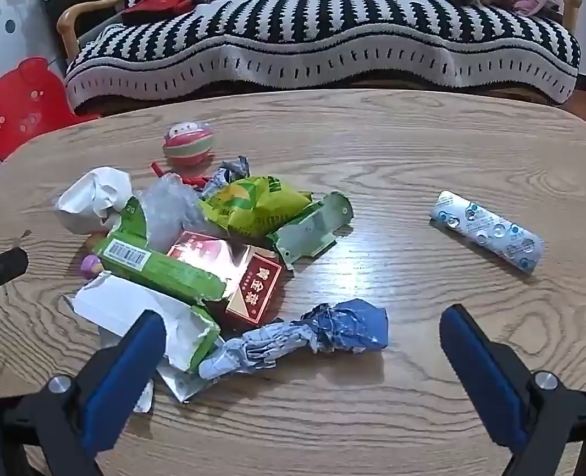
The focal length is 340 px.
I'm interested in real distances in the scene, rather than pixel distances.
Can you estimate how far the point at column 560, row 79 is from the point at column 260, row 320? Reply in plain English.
The point at column 560, row 79 lies at a distance from the point at column 260, row 320 of about 105.0 cm.

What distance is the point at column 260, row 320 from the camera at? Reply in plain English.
Along the camera's viewing axis, the point at column 260, row 320 is 25.5 cm out.

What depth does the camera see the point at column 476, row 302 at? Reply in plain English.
In this image, the depth of the point at column 476, row 302 is roughly 23.9 cm.

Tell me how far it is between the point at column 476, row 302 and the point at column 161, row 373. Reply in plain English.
The segment joining the point at column 476, row 302 and the point at column 161, row 373 has a length of 24.5 cm.

